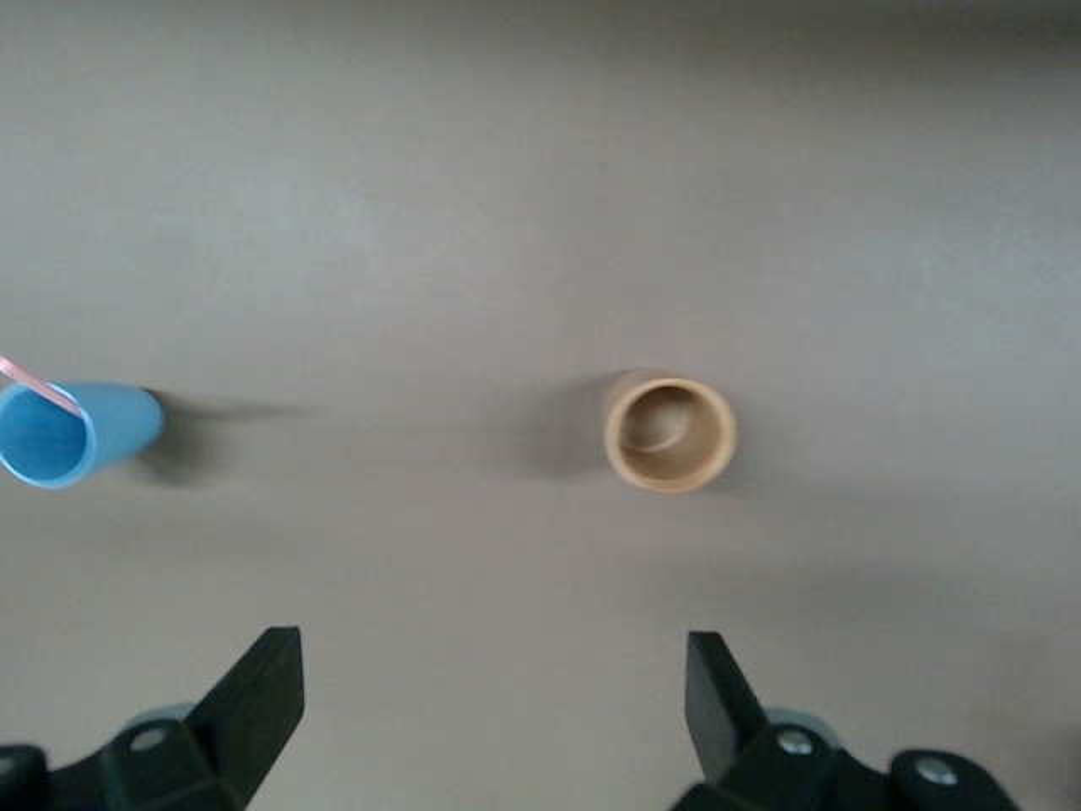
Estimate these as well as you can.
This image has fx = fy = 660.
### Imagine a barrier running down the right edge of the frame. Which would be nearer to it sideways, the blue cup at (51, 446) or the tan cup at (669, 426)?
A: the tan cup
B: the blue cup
A: the tan cup

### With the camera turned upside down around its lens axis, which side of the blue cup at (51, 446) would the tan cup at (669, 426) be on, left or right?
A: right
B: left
B: left

